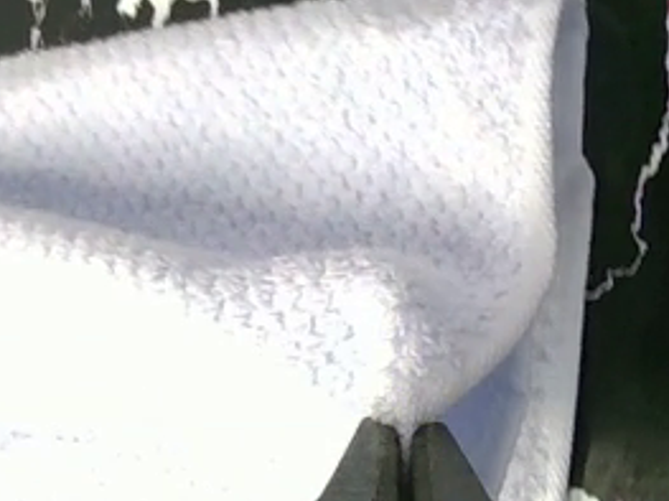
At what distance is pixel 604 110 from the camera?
7.45 inches

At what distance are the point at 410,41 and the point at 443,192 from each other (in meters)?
0.028

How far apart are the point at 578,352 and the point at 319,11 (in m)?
0.083

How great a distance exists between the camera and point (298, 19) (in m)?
0.197

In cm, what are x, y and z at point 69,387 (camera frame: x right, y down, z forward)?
(-5.2, 2.7, 19.9)

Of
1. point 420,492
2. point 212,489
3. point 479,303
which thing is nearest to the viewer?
point 420,492

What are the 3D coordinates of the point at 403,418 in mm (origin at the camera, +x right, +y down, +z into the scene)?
(11, 27, 156)

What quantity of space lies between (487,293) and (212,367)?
51 mm

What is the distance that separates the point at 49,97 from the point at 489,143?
9.7 cm

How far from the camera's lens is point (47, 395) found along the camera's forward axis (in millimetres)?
203

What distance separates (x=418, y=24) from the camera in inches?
7.26

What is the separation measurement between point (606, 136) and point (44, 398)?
123 mm

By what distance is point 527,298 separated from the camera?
6.73 inches

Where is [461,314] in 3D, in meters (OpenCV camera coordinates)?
(0.022, 0.011, 0.166)

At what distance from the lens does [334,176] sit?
0.192 m

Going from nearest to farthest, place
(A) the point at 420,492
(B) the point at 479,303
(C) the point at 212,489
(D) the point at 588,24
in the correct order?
(A) the point at 420,492
(B) the point at 479,303
(D) the point at 588,24
(C) the point at 212,489

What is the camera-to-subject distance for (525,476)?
18.9cm

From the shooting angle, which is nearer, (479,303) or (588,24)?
(479,303)

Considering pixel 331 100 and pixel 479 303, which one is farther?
pixel 331 100

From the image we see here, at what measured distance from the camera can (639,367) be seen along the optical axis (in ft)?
0.613

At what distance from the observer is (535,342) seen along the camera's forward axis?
0.187m

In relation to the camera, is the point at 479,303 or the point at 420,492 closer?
the point at 420,492

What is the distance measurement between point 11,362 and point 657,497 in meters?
0.131
